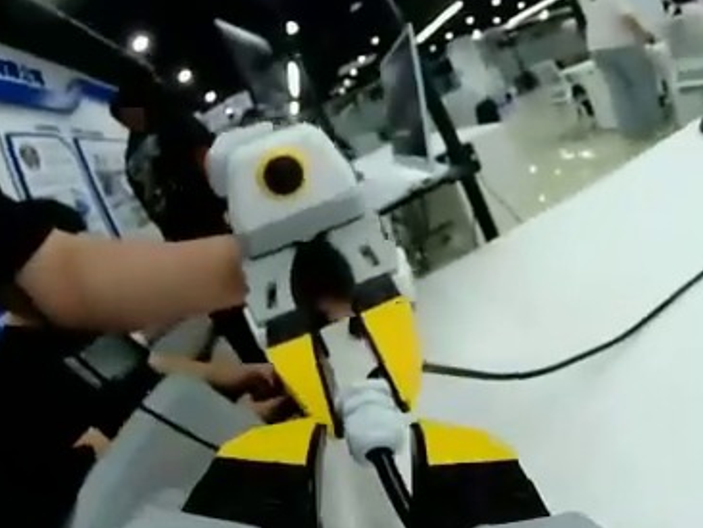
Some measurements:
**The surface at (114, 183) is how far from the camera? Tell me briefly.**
That's 2374 millimeters.

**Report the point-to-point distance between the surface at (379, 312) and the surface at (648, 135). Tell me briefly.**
approx 4085 millimeters

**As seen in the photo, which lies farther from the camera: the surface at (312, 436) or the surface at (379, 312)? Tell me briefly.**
The surface at (379, 312) is farther.

